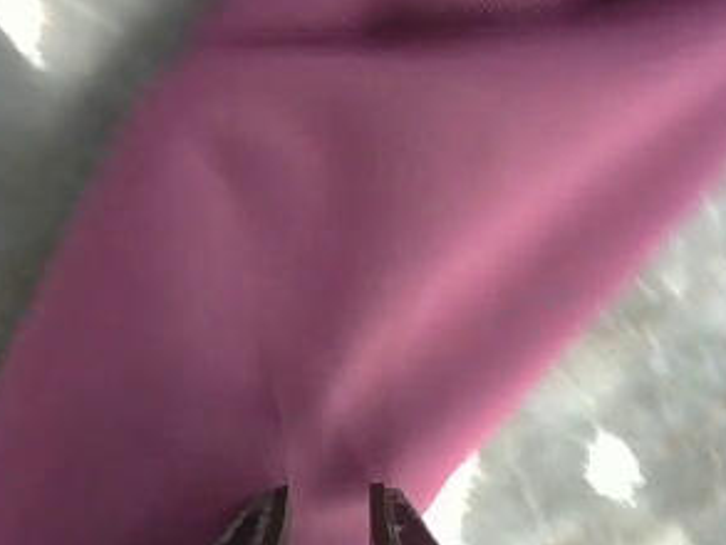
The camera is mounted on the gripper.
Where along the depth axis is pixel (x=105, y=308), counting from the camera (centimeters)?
Somewhere near 12.2 cm.
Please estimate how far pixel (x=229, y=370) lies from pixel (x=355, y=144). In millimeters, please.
Roughly 36 mm.
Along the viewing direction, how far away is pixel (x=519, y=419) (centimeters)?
19.2 cm or so.
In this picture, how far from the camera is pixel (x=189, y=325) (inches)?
Somewhere near 5.1 in.
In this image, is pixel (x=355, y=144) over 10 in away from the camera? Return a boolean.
False
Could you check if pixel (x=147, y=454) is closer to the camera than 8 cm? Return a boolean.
False
